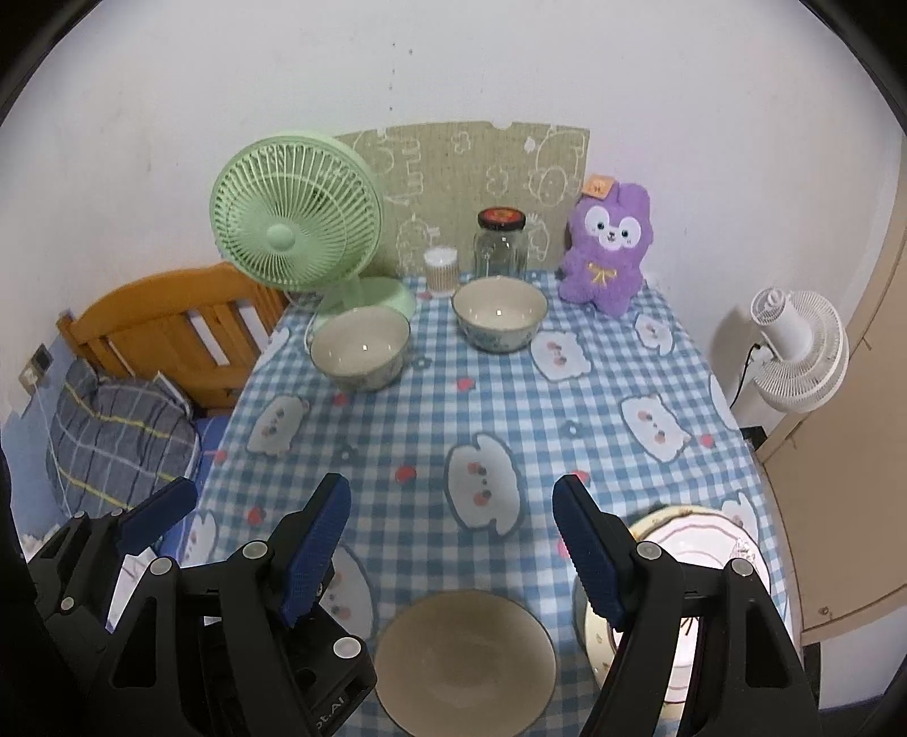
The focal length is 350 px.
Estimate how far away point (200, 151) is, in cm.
37.8
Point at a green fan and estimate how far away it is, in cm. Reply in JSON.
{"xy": [294, 203], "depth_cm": 29.1}
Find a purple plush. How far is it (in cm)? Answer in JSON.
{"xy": [612, 228], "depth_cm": 44.4}
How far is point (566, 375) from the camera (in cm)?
43.8
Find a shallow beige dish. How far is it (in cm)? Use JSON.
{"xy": [360, 349], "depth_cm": 44.9}
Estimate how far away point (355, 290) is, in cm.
50.9
